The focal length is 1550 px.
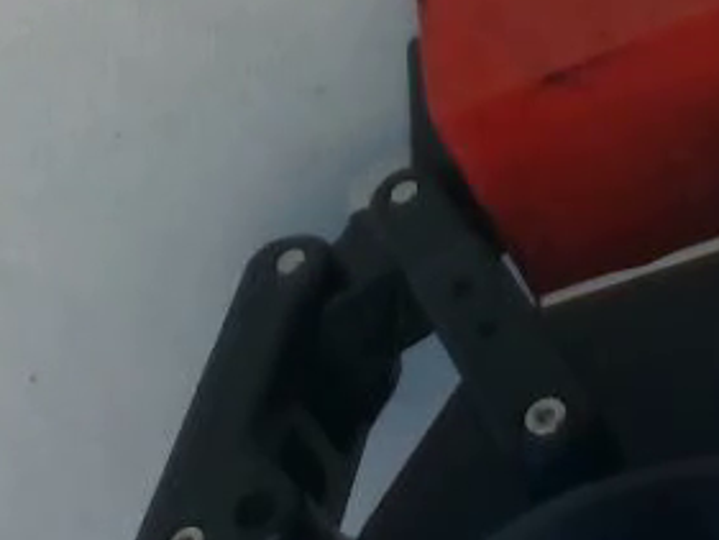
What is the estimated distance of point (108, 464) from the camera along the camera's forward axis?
0.32 meters

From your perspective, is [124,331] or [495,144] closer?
[495,144]

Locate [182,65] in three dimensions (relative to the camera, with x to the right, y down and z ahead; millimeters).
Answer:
(-29, -34, 261)

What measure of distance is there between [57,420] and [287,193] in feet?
0.23

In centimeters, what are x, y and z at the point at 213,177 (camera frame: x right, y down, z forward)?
(-2.6, -1.6, 27.7)

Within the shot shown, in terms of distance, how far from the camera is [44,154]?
0.27 m

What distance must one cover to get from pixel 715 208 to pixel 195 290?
0.354 feet

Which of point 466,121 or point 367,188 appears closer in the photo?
point 466,121

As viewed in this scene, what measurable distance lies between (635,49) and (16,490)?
0.17 meters

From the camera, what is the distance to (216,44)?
0.851 feet

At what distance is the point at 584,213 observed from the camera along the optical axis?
0.22 m

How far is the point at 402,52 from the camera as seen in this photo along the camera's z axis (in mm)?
264

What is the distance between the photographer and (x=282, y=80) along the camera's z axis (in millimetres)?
265

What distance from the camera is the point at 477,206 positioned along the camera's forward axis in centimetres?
22.2

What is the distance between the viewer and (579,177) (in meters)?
0.22

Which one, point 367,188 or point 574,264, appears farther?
point 367,188

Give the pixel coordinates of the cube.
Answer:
(594,34)

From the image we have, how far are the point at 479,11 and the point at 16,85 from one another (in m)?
0.08
